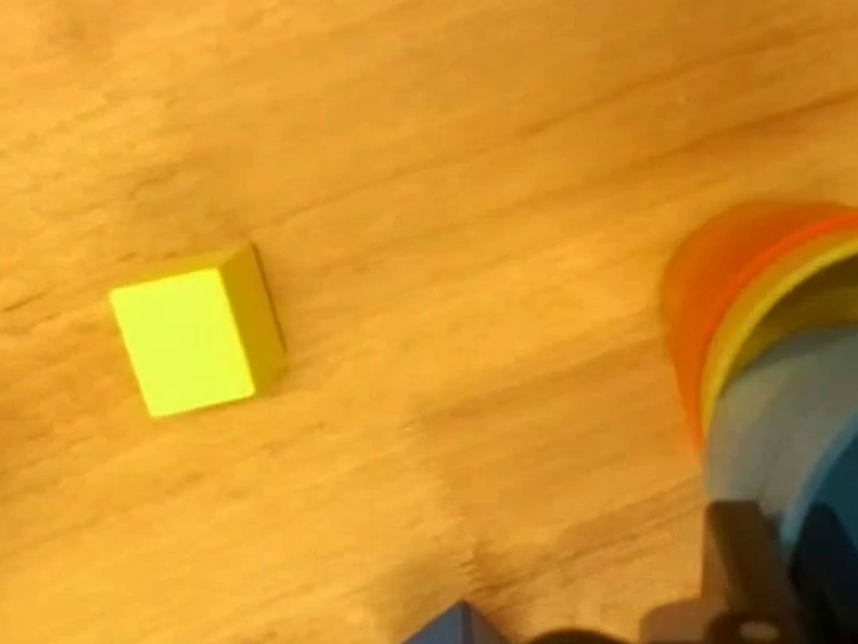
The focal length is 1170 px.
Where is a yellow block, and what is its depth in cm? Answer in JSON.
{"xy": [197, 321], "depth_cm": 29.5}
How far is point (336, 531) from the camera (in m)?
0.351
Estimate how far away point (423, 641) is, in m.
0.358
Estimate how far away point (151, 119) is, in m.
0.304
